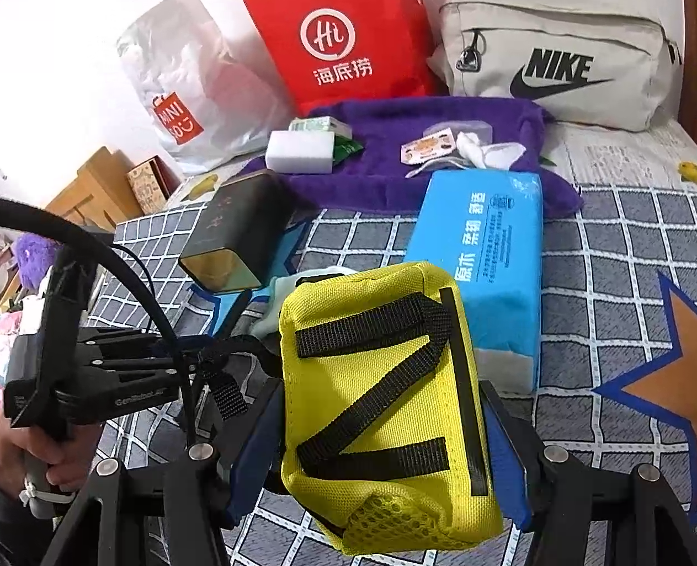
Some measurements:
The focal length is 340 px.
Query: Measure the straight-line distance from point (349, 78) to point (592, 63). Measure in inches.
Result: about 13.6 inches
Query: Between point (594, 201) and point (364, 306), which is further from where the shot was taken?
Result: point (594, 201)
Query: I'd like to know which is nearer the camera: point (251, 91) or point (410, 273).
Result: point (410, 273)
